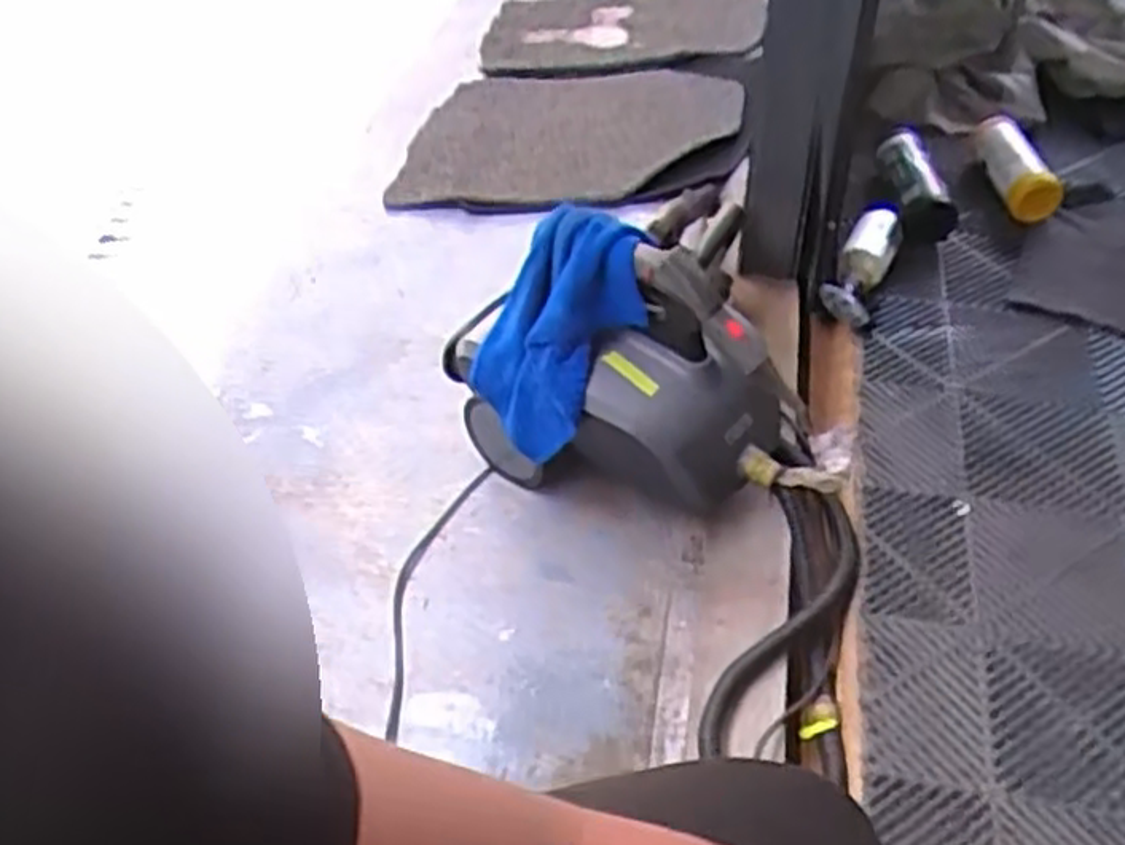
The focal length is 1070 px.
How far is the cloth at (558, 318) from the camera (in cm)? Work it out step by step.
Opposite edges: (622, 220), (513, 445)
Actual size ≈ 28.6 cm
Apparent size = √((622 - 513)² + (445 - 220)²) = 250 px
Distance from the camera = focal length · actual size / apparent size = 1070 · 28.6 / 250 = 122.4 cm
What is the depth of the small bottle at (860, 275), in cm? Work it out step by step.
Opposite edges: (884, 207), (839, 321)
Actual size ≈ 17.7 cm
Apparent size = √((884 - 839)² + (321 - 207)²) = 123 px
Distance from the camera = focal length · actual size / apparent size = 1070 · 17.7 / 123 = 154.0 cm
